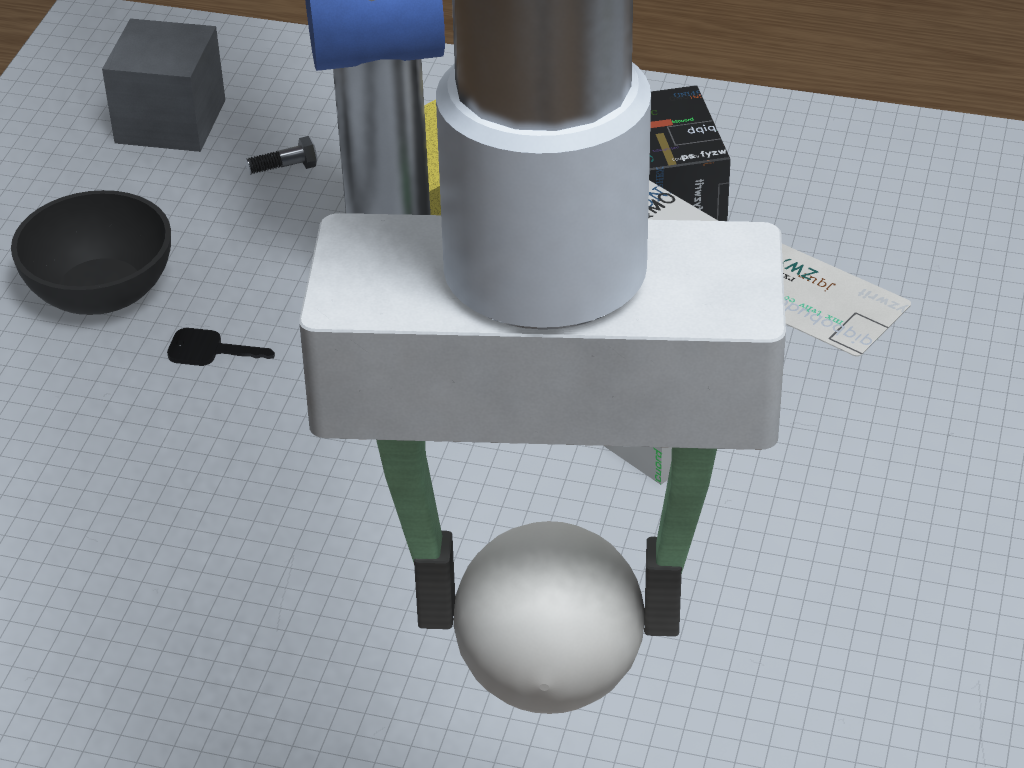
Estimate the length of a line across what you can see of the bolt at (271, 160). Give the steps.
Actual size ≈ 3.9 cm
Edges: (247, 167), (315, 150)
Size in the image = √((315 − 247)² + (167 − 150)²) = 70 px
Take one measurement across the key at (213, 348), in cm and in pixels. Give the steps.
Actual size ≈ 5.5 cm
Edges: (170, 344), (274, 354)
Size in the image = √((274 − 170)² + (354 − 344)²) = 104 px
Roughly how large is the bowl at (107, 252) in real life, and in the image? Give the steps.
Actual size ≈ 8.3 cm
Edges: (11, 252), (169, 252)
Size in the image = 169 − 11 = 158 px
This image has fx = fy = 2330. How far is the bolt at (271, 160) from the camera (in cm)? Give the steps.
Depth = focal length × actual size ÷ size in the image = 2330 × 3.9 ÷ 70 = 129.8 cm
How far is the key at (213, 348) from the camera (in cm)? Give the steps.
Depth = focal length × actual size ÷ size in the image = 2330 × 5.5 ÷ 104 = 123.2 cm
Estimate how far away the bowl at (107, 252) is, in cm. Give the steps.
Depth = focal length × actual size ÷ size in the image = 2330 × 8.3 ÷ 158 = 122.4 cm
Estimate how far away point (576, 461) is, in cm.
114.1
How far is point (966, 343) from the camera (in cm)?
119.9
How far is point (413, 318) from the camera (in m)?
0.599
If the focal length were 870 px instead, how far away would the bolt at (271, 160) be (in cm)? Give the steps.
Depth = focal length × actual size ÷ size in the image = 870 × 3.9 ÷ 70 = 48.5 cm
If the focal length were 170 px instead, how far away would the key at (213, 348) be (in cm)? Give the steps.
Depth = focal length × actual size ÷ size in the image = 170 × 5.5 ÷ 104 = 9.0 cm
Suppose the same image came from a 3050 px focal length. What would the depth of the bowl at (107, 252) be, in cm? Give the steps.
Depth = focal length × actual size ÷ size in the image = 3050 × 8.3 ÷ 158 = 160.2 cm
